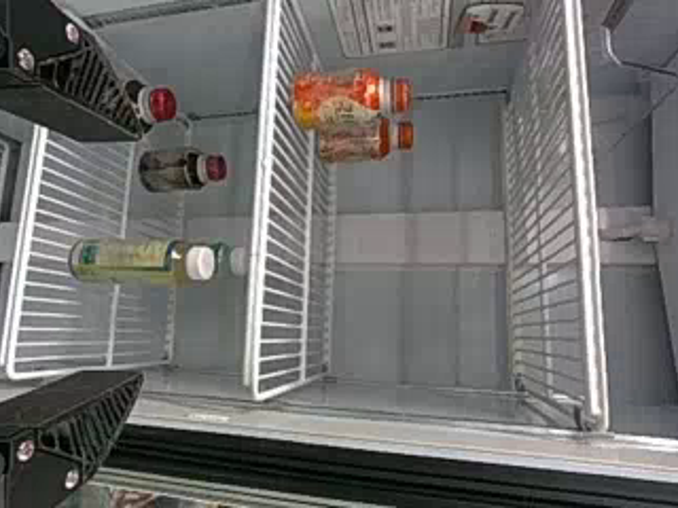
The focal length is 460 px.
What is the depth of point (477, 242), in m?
0.716
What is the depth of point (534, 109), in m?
0.550
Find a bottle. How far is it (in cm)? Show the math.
Pixel: (346, 98)
Edges: (292, 102), (410, 93)
Span in pixels = √((410 - 292)² + (102 - 93)²) = 118 px
Actual span ≈ 13.1 cm
Depth = focal length · actual span / span in pixels = 460 · 13.1 / 118 = 51.1 cm
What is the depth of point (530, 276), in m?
0.623
